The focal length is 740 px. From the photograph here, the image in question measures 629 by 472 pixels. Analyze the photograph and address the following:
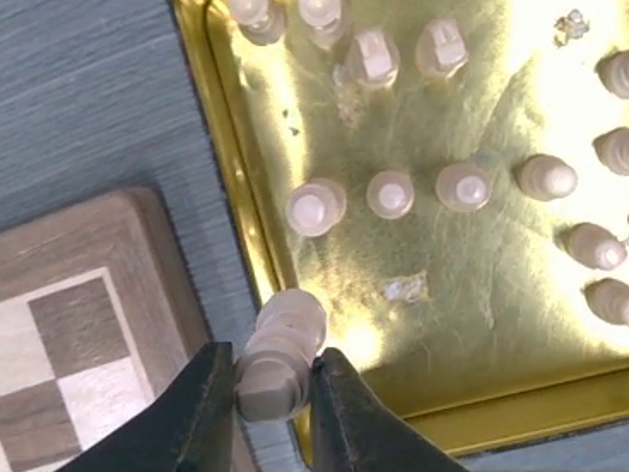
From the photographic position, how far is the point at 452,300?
26.8cm

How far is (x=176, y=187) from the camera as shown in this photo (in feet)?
0.913

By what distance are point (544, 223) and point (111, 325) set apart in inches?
6.17

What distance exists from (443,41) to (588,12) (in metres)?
0.065

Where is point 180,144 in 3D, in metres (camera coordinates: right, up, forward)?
(-0.050, 0.034, 0.277)

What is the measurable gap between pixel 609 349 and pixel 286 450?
0.124 metres

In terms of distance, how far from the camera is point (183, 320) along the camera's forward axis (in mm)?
261

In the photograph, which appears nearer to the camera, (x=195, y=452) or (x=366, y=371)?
(x=195, y=452)

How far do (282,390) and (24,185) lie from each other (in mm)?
190

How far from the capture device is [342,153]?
268 millimetres

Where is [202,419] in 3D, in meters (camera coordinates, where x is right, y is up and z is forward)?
(-0.015, -0.025, 0.099)

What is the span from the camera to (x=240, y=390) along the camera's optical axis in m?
0.134

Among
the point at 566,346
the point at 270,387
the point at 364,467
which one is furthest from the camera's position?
the point at 566,346

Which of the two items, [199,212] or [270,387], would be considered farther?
[199,212]

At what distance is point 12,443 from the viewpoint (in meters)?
0.267

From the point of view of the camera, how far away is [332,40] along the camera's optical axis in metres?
0.259

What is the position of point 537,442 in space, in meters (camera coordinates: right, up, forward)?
(0.069, -0.064, 0.228)

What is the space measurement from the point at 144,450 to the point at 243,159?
0.186m

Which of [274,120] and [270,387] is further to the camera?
[274,120]

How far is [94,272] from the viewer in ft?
0.848

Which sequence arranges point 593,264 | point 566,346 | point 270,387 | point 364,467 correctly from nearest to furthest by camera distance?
1. point 364,467
2. point 270,387
3. point 593,264
4. point 566,346

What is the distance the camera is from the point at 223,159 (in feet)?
0.728

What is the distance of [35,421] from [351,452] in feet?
0.699
